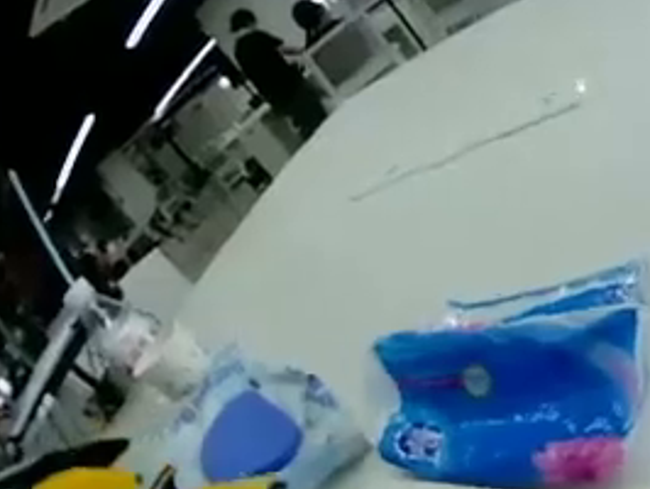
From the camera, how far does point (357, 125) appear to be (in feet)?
3.12

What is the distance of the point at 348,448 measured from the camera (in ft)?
0.90

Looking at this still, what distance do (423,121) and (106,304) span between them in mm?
453

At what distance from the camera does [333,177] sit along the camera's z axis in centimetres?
78.3

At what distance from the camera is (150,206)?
235.37 inches

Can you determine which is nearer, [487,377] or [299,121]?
[487,377]

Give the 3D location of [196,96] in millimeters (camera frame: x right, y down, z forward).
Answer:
(-1561, -1668, 5669)

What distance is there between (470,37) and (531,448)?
35.89 inches

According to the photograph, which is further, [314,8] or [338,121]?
[314,8]

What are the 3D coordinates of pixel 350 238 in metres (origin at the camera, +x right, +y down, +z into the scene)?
(0.026, -0.006, 0.526)

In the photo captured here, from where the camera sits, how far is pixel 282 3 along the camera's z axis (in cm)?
552.6

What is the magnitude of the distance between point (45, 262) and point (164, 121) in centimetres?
547.1

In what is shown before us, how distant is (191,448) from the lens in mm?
382

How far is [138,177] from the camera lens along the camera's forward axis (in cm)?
592.1

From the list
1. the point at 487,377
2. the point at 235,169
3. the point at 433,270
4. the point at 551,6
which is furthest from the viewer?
the point at 235,169

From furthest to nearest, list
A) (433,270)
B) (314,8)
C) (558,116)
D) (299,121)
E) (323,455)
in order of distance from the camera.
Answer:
(299,121)
(314,8)
(558,116)
(433,270)
(323,455)

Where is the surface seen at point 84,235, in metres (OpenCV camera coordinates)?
(-3.035, -0.127, 5.868)

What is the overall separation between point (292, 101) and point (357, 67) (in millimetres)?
826

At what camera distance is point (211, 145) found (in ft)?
18.70

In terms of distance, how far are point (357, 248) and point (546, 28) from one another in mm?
432

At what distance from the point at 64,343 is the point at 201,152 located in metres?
5.26

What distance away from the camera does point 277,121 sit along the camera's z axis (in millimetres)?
4424

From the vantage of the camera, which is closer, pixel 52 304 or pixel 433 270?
pixel 433 270
